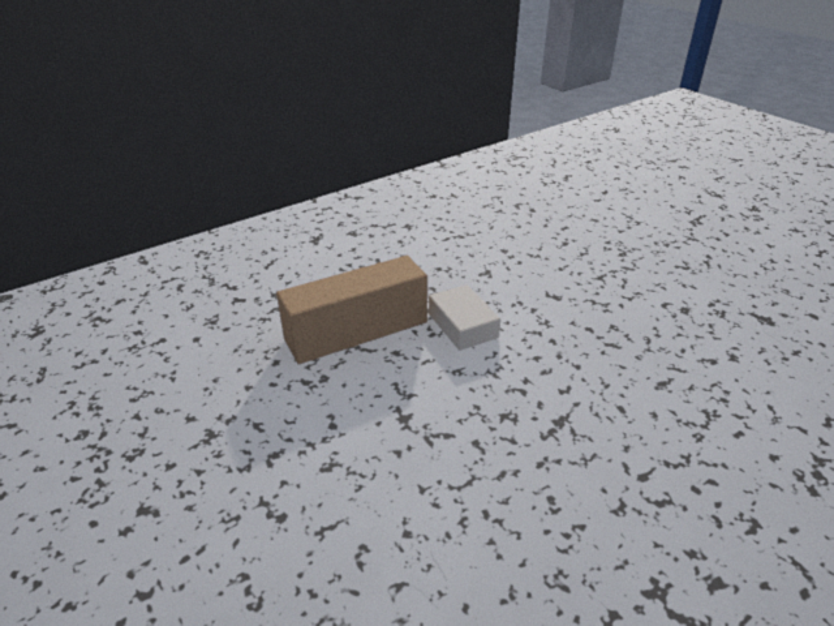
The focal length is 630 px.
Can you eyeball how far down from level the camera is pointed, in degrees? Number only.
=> 37
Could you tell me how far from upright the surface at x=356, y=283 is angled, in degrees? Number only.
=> 90
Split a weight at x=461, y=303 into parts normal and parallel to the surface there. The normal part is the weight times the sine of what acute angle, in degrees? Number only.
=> 90
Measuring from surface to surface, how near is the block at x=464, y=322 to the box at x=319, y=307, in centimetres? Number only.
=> 0.5
